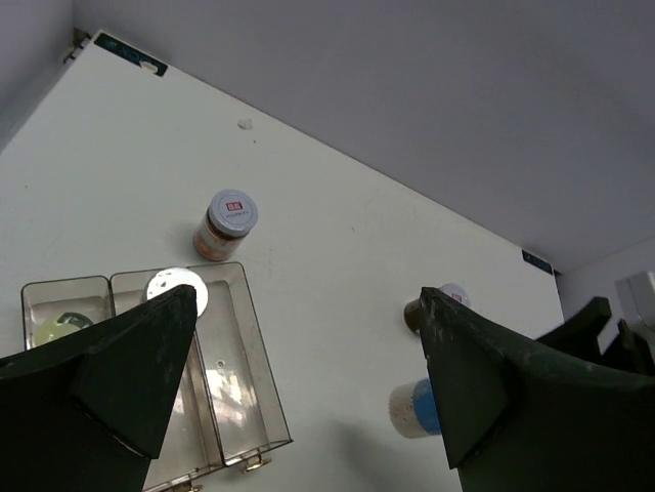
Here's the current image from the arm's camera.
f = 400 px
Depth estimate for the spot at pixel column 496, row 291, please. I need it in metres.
approximately 0.855m
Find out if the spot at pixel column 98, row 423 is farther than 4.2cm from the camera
yes
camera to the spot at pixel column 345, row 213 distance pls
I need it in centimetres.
approximately 73.6cm
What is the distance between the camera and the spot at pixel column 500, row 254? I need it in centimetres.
approximately 92.1cm
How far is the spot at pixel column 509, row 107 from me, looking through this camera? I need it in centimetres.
approximately 67.7cm
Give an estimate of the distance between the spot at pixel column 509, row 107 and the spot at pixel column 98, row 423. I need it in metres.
approximately 0.750m
